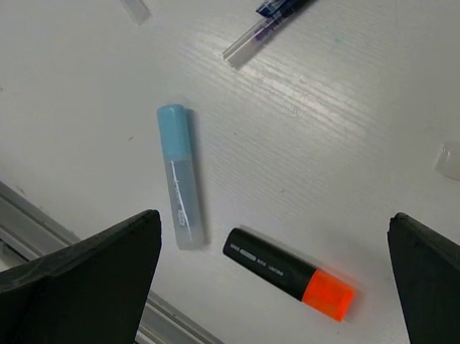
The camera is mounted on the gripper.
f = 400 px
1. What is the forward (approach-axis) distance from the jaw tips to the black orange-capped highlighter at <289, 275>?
0.047 m
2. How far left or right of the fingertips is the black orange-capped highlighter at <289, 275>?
0.006 m to the right
